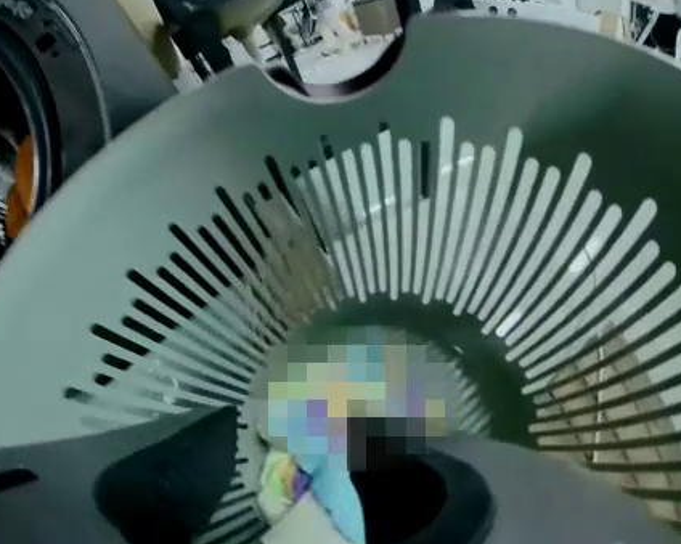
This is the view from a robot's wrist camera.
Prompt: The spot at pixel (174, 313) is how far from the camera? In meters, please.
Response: 0.151

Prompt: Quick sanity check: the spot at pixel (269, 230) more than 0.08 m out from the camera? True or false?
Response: True.

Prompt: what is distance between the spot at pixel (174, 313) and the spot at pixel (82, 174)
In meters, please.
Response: 0.112

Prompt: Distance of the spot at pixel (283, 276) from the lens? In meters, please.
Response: 0.232

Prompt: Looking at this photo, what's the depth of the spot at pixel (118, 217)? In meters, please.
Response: 0.103

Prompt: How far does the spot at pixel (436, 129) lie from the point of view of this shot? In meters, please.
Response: 0.142

